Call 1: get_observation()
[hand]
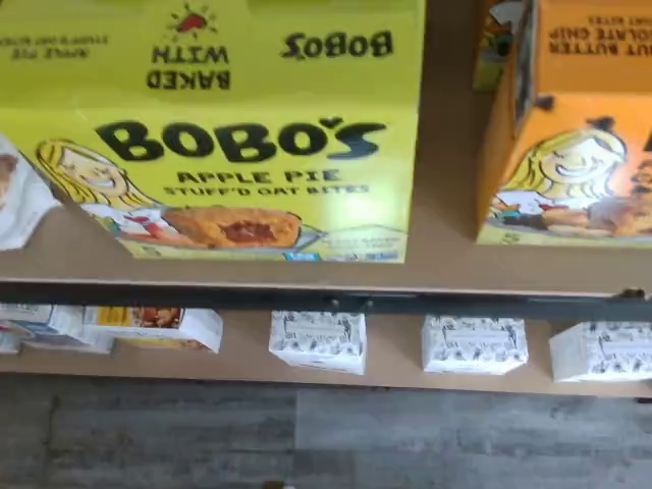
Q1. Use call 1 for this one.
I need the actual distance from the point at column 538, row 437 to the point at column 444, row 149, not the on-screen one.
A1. about 765 mm

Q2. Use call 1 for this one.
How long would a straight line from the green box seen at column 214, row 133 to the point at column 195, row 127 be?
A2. about 7 mm

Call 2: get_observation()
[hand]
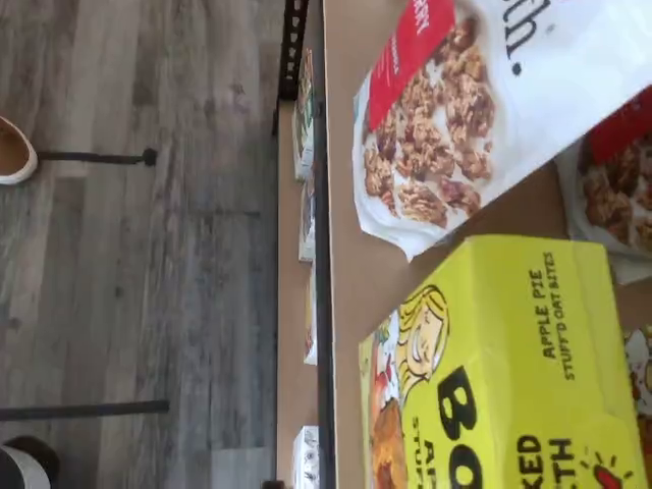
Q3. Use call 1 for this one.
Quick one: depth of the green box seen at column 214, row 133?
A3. about 220 mm

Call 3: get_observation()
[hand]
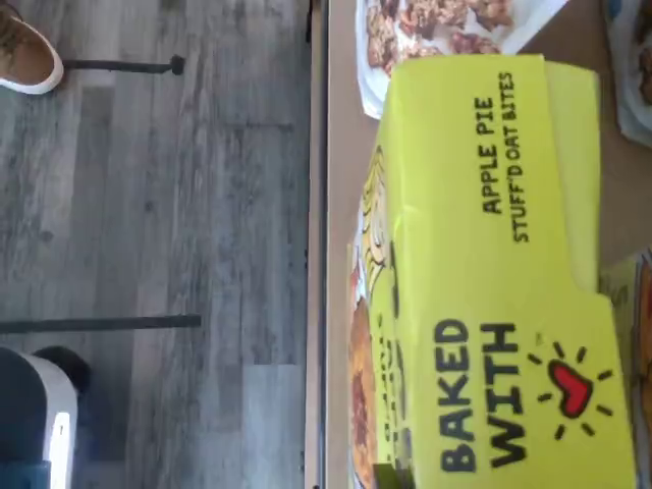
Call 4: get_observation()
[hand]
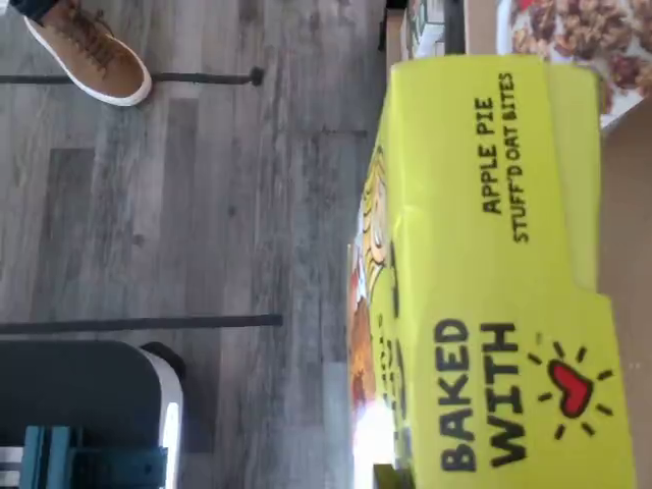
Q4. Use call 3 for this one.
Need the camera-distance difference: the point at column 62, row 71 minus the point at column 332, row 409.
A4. about 829 mm

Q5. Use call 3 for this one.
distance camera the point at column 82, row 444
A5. about 936 mm

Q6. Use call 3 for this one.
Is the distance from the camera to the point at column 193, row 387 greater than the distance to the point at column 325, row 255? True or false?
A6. true

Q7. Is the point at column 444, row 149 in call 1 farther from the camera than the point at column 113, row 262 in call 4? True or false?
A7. false

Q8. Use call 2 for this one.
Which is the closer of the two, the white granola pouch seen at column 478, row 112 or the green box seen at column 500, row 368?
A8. the green box

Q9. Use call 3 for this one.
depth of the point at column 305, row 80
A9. about 1132 mm

